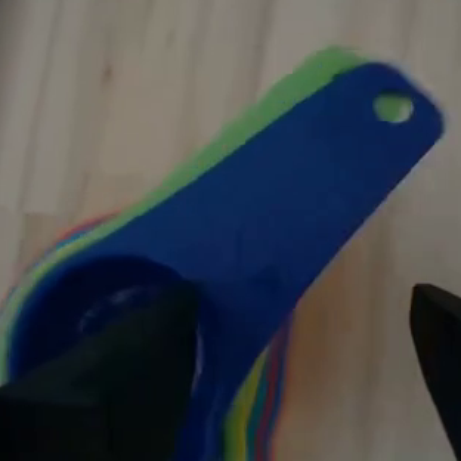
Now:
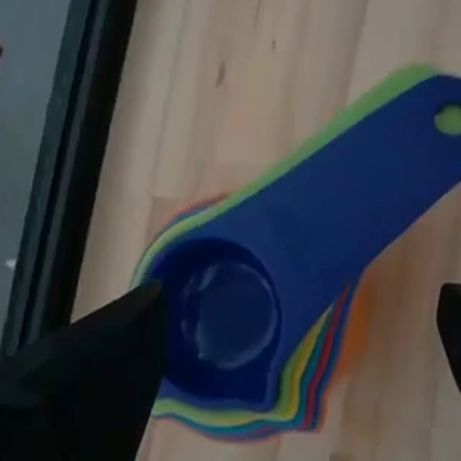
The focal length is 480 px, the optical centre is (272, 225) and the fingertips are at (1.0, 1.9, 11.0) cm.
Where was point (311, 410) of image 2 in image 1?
out of view
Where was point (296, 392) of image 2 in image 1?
[243, 447]
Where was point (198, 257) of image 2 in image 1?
[98, 282]
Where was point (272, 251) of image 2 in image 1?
[201, 266]
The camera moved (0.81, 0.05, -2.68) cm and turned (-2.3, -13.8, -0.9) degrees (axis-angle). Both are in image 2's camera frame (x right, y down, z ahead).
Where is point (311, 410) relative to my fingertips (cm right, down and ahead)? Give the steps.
Same point in image 1: out of view, so can't triangulate
Depth ≈ 14.3 cm
Right of the camera = (x - centre x) · depth / focal length = (311 - 272) · 14.3 / 480 = 1.2 cm
Down from the camera = (y - centre y) · depth / focal length = (410 - 225) · 14.3 / 480 = 5.5 cm
Offset = (right, down, depth) - fingertips = (1.2, 5.5, 14.3) - (1.0, 1.9, 11.0) = (0.2, 3.6, 3.3) cm
Would closing now pinch that exact spot? no
